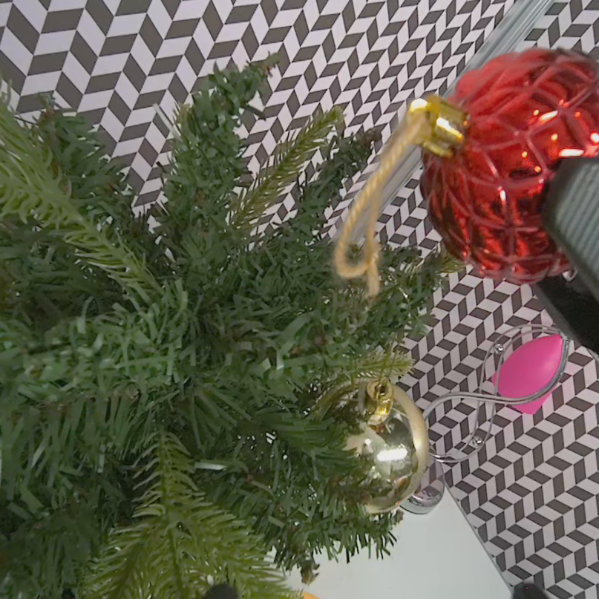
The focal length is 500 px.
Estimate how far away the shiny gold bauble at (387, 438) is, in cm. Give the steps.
Real size ≈ 4.8 cm
Endpoints: (372, 383), (404, 498)
Size in pixels = √((404 − 372)² + (498 − 383)²) = 119 px
Depth = focal length × real size / size in pixels = 500 × 4.8 / 119 = 20.2 cm
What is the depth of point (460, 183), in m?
0.12
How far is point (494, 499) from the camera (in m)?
0.79
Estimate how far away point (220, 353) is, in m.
0.17
